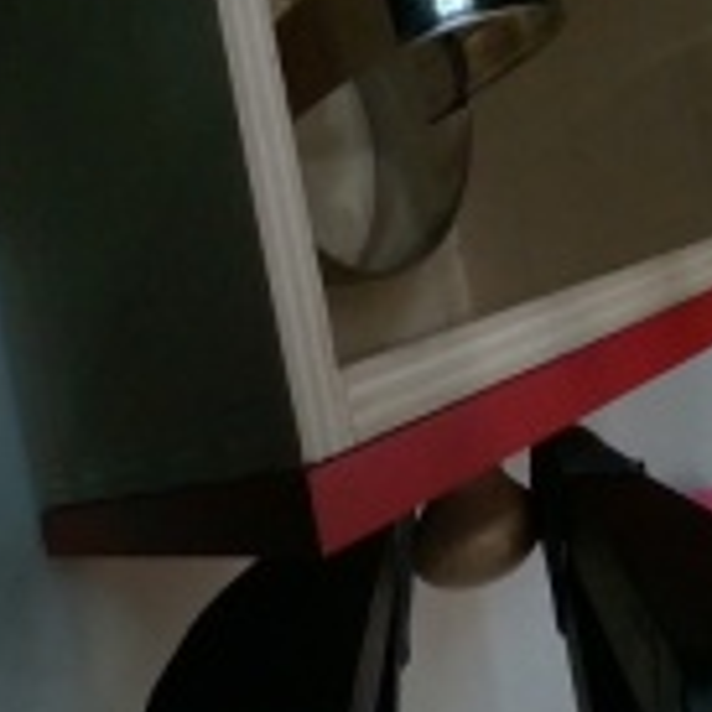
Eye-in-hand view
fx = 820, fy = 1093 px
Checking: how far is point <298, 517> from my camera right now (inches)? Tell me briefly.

The distance from the camera to point <298, 517> is 2.8 inches.

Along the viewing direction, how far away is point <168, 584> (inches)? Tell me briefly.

Point <168, 584> has a depth from the camera of 5.5 inches.

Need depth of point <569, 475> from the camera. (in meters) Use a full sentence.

From the viewpoint of this photo, point <569, 475> is 0.114 meters away.

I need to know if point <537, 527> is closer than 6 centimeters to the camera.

No

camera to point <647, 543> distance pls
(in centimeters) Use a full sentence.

The estimated depth of point <647, 543> from the camera is 9.3 centimeters.

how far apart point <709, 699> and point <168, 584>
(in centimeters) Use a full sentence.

In the real scene, point <709, 699> and point <168, 584> are separated by 9.5 centimeters, point to point.

